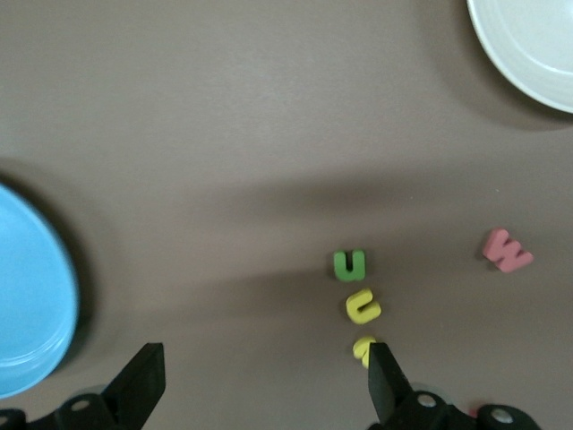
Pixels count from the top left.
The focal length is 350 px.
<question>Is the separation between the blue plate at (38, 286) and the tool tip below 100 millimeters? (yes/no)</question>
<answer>no</answer>
